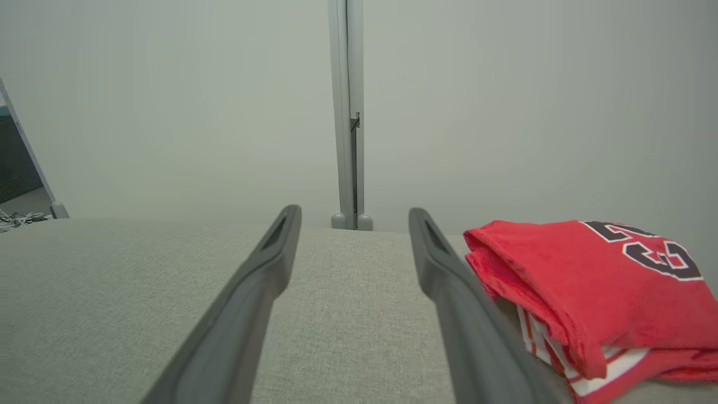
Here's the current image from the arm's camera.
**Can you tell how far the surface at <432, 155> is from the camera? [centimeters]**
63.6 cm.

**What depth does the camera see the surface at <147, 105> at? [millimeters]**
690 mm.

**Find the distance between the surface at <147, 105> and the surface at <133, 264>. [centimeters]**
53.2 cm.

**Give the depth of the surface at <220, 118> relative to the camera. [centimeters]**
67.7 cm.

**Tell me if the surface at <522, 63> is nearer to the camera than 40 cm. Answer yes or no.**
No.

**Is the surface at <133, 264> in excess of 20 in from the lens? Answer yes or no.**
No.

